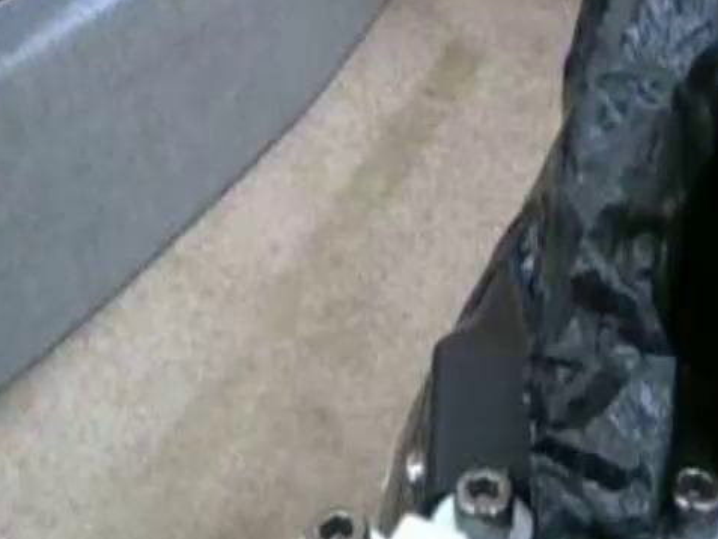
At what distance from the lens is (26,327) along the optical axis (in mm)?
563

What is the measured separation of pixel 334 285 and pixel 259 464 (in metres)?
0.14

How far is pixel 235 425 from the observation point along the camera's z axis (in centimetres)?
54.9

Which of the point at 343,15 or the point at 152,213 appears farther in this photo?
the point at 343,15

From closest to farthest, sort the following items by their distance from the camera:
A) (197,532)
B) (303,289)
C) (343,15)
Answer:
1. (197,532)
2. (303,289)
3. (343,15)

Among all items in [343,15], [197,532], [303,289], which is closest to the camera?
[197,532]

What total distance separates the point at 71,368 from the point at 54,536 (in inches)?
4.24

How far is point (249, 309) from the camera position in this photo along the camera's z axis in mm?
606

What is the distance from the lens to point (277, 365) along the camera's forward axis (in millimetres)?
575

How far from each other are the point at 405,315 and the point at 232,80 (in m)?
0.21

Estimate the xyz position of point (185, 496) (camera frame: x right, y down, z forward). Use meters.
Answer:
(-0.116, 0.117, 0.519)

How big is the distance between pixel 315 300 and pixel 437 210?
131 mm

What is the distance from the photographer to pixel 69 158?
0.54m

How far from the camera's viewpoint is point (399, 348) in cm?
57.8

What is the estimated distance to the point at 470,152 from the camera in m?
0.70

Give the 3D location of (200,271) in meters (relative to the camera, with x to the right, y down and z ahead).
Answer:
(-0.127, 0.002, 0.630)

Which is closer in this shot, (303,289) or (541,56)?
(303,289)

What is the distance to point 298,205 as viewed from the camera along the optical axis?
0.67 meters

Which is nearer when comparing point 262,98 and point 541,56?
point 262,98

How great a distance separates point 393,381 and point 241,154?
221 mm

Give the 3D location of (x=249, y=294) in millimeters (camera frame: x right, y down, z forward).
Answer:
(-87, 16, 616)

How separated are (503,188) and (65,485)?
0.40 m

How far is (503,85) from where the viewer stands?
75.3 cm
